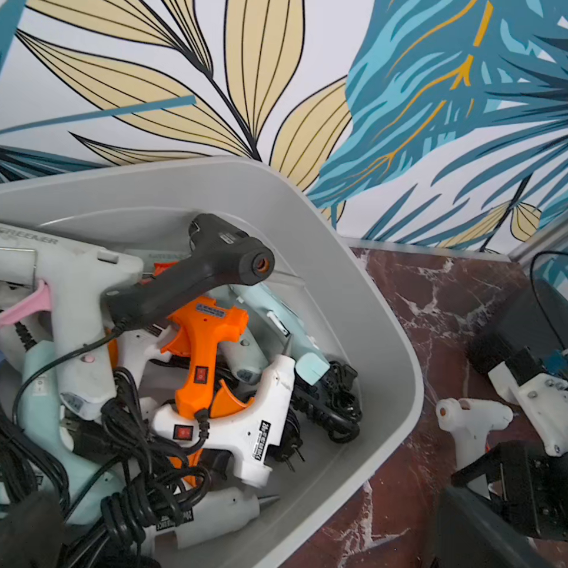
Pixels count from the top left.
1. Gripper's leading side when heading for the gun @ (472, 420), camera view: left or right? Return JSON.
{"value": "right"}
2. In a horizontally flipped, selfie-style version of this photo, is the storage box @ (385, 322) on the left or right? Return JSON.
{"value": "left"}
